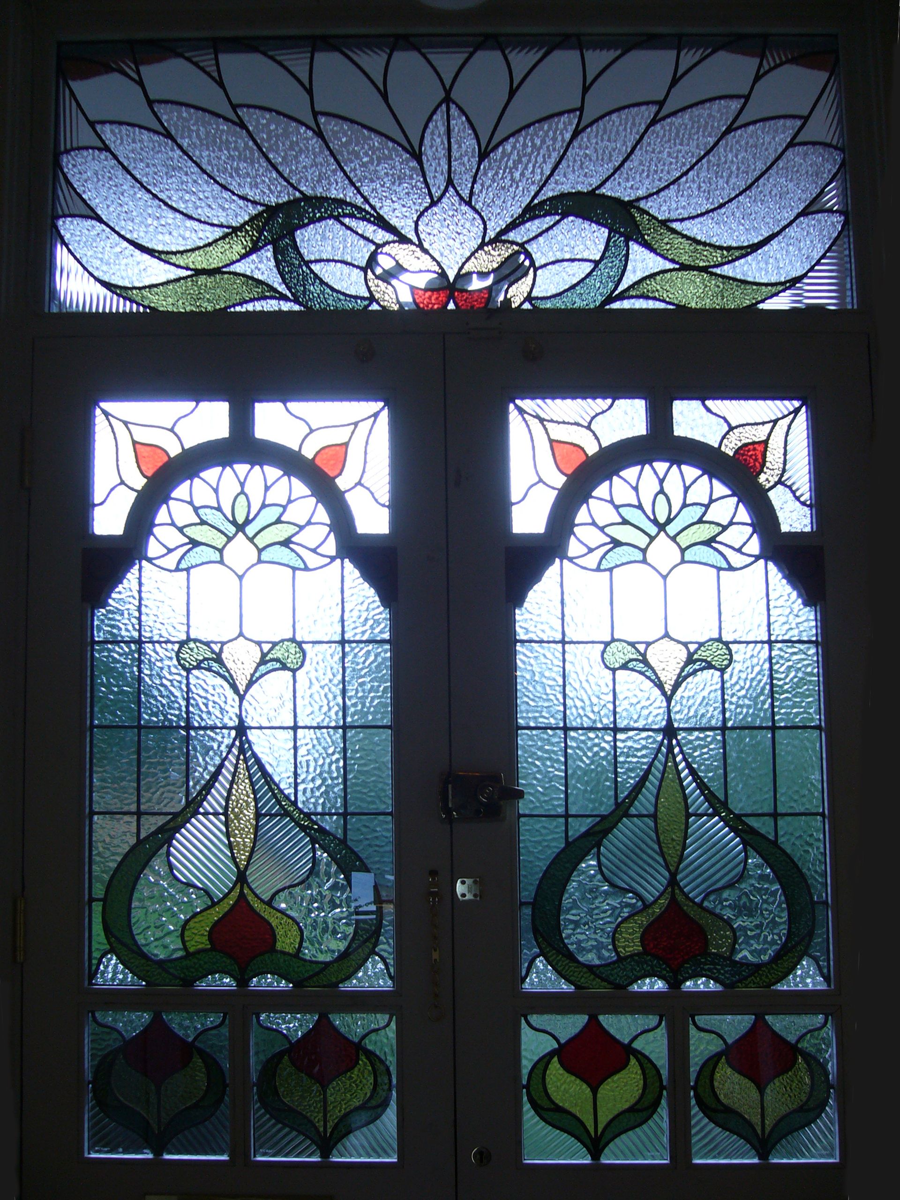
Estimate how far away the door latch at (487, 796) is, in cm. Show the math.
Endpoints: (439, 796), (524, 794)
True span ~ 13.6 cm
Span in the image = sqrt((524 - 439)**2 + (796 - 794)**2) = 85 px
Focal length ~ 1210 px
Distance = focal length * true span / span in the image = 1210 * 13.6 / 85 = 193.6 cm
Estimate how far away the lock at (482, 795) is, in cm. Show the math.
Endpoints: (440, 796), (524, 794)
True span ~ 13.6 cm
Span in the image = sqrt((524 - 440)**2 + (796 - 794)**2) = 84 px
Distance = focal length * true span / span in the image = 1210 * 13.6 / 84 = 195.9 cm
